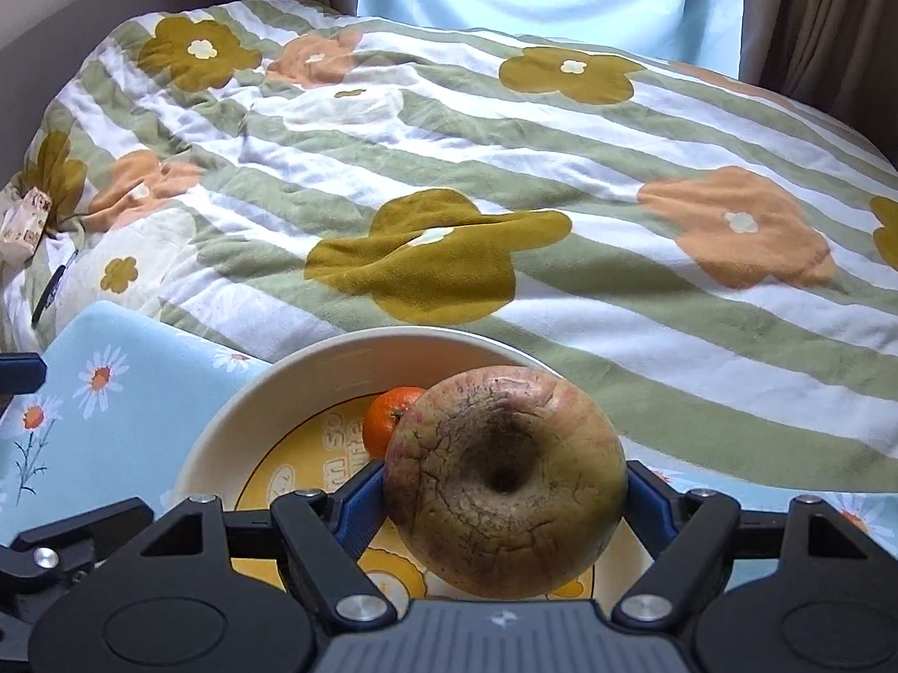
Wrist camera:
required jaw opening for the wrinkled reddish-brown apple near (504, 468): 6 cm
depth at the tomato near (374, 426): 19 cm
